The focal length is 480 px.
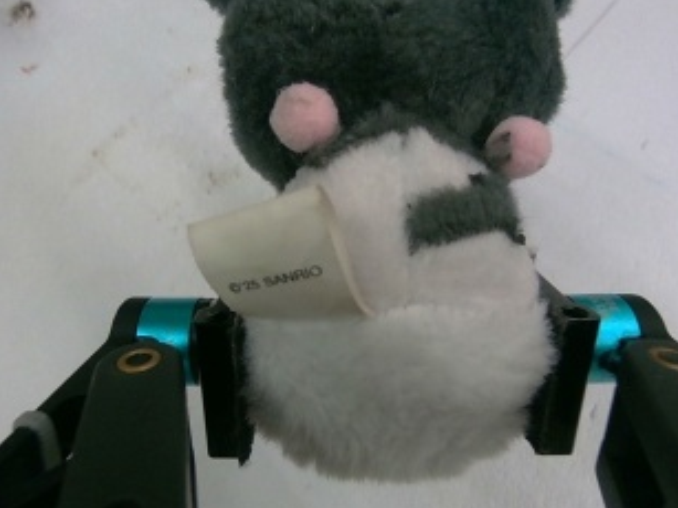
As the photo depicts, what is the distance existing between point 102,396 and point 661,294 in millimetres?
201

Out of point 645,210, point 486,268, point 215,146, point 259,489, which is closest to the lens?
point 486,268

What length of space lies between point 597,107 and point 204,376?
218 mm

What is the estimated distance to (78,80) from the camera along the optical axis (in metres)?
0.28

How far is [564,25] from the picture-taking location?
24.3 cm

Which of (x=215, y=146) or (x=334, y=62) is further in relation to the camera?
(x=215, y=146)

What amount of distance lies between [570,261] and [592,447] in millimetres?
71

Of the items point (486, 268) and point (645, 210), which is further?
point (645, 210)

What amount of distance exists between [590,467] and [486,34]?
6.23 inches

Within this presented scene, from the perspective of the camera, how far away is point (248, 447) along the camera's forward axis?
0.09 meters

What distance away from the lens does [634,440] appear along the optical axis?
7.0cm

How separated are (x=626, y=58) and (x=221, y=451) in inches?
9.80

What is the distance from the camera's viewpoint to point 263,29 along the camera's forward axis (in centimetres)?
7.8

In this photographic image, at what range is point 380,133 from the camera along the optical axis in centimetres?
7.6

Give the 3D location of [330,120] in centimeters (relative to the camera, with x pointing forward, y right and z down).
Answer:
(7.7, -0.2, -2.1)

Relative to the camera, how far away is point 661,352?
7.5 cm

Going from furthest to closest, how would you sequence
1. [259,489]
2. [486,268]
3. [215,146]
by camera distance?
[215,146]
[259,489]
[486,268]

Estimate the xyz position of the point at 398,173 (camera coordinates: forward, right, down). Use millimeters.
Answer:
(74, 9, -12)

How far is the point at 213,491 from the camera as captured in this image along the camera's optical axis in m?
0.18

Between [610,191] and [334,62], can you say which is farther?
[610,191]

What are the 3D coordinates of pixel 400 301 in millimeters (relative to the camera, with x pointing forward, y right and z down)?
(73, 9, 7)

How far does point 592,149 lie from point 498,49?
16.2 cm

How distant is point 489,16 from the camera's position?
0.08 meters
